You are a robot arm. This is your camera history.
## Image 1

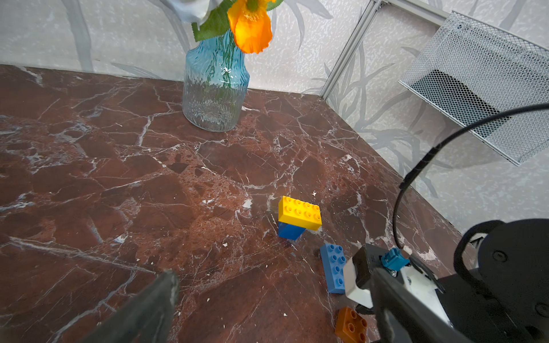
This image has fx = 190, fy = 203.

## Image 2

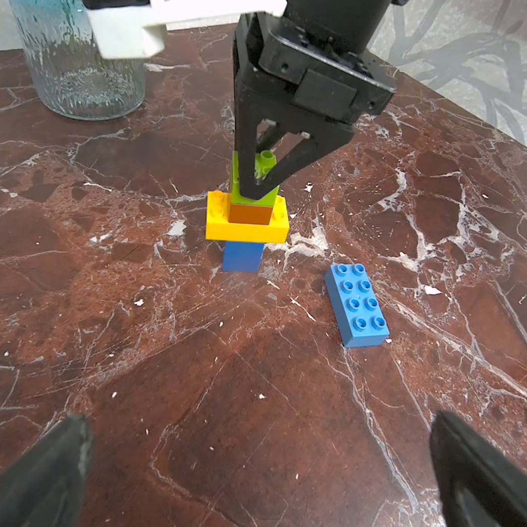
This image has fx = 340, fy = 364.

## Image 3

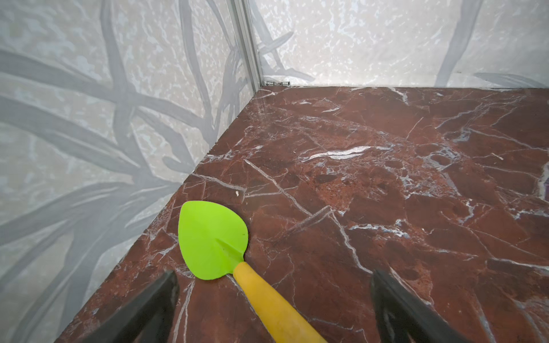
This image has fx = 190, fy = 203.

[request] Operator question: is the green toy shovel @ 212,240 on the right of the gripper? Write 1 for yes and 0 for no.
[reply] 0
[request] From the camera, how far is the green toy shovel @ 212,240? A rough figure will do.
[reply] Looks like 226 mm.
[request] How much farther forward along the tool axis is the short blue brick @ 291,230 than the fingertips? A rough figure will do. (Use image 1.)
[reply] 167 mm.
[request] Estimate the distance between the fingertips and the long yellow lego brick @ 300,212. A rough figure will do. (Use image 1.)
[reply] Approximately 194 mm.
